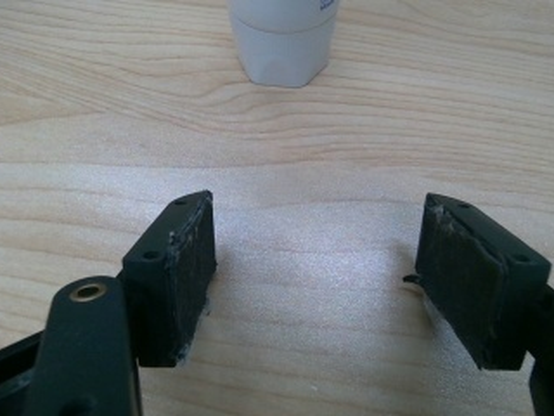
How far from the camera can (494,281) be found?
2.55 inches

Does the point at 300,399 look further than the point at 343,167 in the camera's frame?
No

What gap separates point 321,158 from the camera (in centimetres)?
12.6

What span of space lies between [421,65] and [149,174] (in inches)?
4.38

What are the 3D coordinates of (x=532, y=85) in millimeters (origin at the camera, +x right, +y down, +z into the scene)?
(99, -47, 142)

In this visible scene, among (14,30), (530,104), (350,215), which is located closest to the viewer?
(350,215)

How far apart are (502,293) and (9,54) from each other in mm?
188

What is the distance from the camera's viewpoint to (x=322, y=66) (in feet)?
0.467

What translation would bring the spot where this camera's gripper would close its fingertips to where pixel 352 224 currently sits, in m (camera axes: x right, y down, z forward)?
(0.011, -0.001, 0.003)

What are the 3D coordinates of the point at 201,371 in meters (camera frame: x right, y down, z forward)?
(-0.019, 0.042, 0.096)

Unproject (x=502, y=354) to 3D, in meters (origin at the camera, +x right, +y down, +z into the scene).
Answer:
(0.041, 0.027, 0.067)

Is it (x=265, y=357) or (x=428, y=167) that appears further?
(x=428, y=167)

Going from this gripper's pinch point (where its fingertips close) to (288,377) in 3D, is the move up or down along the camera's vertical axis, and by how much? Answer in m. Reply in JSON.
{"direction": "down", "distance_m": 0.036}

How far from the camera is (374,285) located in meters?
0.106

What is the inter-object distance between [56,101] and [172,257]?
0.107m

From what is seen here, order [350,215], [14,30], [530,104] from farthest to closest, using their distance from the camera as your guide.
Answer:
[14,30] → [530,104] → [350,215]

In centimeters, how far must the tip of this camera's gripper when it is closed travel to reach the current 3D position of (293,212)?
1.0

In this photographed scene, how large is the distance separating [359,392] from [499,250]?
0.168 feet

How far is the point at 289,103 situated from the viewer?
0.453 ft

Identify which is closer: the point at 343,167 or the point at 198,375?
the point at 198,375

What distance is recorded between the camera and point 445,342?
9.9 cm

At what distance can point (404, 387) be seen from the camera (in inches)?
3.69

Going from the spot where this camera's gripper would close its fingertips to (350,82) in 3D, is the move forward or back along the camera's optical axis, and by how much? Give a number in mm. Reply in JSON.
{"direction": "forward", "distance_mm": 31}

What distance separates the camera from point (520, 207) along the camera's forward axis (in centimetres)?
11.7

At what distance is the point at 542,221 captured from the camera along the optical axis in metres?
0.115

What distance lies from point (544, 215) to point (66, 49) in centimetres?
18.6

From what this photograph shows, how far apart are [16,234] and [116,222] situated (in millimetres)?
30
